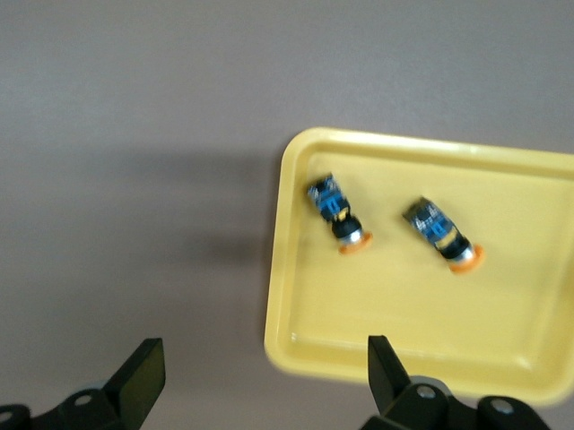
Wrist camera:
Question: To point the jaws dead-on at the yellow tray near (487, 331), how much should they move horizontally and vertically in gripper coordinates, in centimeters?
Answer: right: 23.5, down: 9.4

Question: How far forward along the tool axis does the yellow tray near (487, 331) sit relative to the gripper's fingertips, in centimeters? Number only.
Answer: 21.0

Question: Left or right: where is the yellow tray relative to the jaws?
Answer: right

